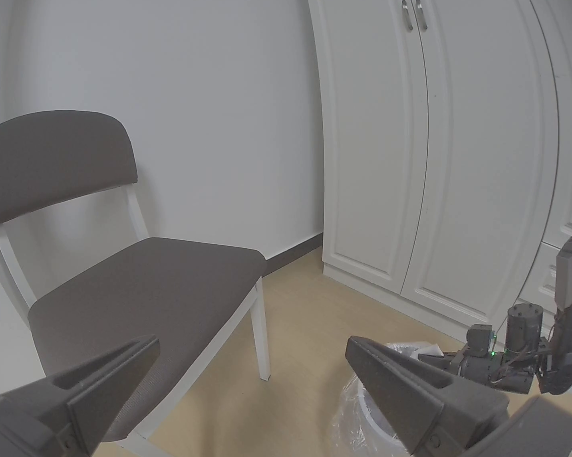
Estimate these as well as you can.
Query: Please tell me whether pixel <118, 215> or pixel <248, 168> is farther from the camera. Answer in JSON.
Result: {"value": "pixel <248, 168>"}
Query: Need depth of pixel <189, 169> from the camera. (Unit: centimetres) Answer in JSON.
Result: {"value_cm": 66.0}
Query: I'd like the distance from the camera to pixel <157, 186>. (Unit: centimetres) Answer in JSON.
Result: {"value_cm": 59.4}
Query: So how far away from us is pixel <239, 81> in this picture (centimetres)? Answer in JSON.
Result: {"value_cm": 70.7}
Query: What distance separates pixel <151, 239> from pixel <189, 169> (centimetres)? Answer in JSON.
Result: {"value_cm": 30.8}
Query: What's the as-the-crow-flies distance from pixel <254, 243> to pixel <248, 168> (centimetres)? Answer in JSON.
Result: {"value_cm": 34.2}
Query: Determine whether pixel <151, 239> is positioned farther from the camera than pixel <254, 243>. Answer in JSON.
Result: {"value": false}
